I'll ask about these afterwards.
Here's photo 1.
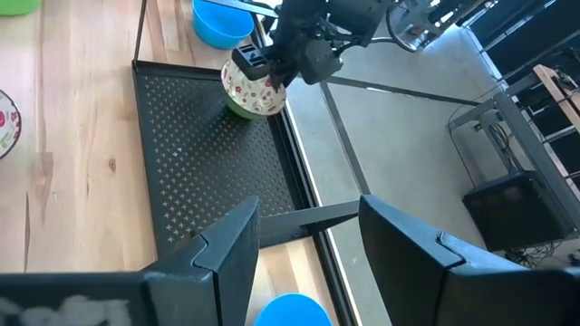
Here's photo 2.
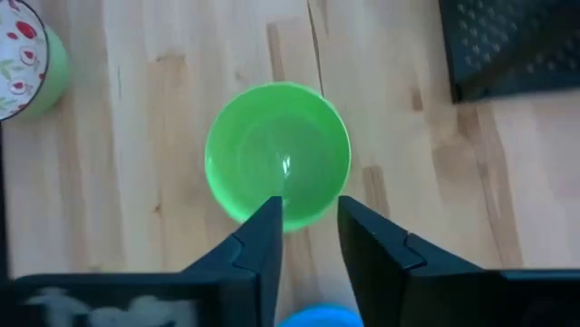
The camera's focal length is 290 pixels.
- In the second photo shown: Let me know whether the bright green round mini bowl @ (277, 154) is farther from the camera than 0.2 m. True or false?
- true
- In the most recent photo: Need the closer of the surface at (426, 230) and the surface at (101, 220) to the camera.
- the surface at (426, 230)
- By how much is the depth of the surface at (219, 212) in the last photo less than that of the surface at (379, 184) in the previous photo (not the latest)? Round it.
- 1.7 m
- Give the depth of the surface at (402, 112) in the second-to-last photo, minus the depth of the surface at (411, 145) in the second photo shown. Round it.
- 2.3 m
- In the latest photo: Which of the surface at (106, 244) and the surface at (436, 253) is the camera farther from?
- the surface at (106, 244)
